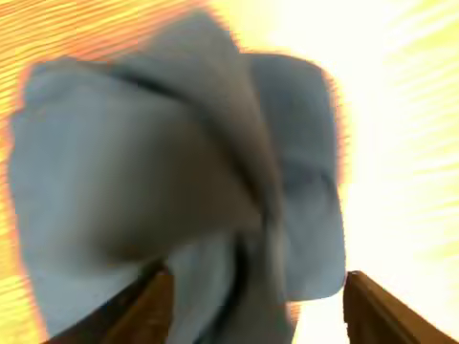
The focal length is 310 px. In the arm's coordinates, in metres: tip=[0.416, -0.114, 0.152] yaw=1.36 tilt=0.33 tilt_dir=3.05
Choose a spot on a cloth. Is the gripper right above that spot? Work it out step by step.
Cloth: at (171, 170)
Spot straight below the gripper: (267, 189)
Offset right in the picture ≈ -0.077 m
Offset up in the picture ≈ 0.014 m
Picture right, in the arm's axes = (cos(yaw), sin(yaw)) = (cos(1.36), sin(1.36)) = (0.209, 0.978)
Picture up, in the arm's axes = (-sin(yaw), cos(yaw)) = (-0.978, 0.209)
Move = offset right · picture right + offset up · picture up = -0.077 · (0.209, 0.978) + 0.014 · (-0.978, 0.209) = (-0.030, -0.072) m
Target = tip + move = (0.416, -0.114) + (-0.030, -0.072) = (0.386, -0.186) m
Distance to move = √((-0.030)² + (-0.072)²) = 0.078 m
Lined up (within 0.02 m)? 0.078 ≥ 0.02, so no
